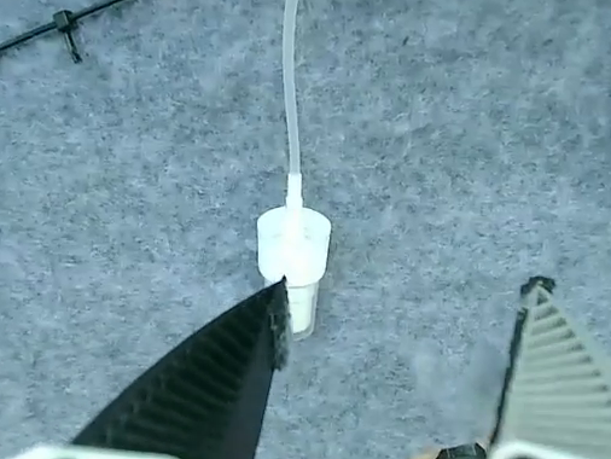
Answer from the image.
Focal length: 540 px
<question>Give the depth of the surface at x=587, y=218 relative to the camera. Round it.</question>
<answer>18 centimeters.</answer>
<question>Any idea how far the surface at x=342, y=77 is from the surface at x=587, y=218? Round it.</question>
<answer>9 centimeters.</answer>
<question>Next, the distance between the surface at x=252, y=67 and the surface at x=401, y=458. Round it.</question>
<answer>17 centimeters.</answer>
<question>Determine whether the surface at x=174, y=133 or the surface at x=401, y=458 is closer to the camera.</question>
<answer>The surface at x=174, y=133.</answer>
<question>From the camera, how far is the surface at x=342, y=77? Round it.</question>
<answer>16 centimeters.</answer>
<question>closer to camera: the surface at x=593, y=375 or the surface at x=252, y=67?</question>
<answer>The surface at x=593, y=375.</answer>
<question>How far does the camera sit from the surface at x=47, y=146? Round it.</question>
<answer>17 centimeters.</answer>
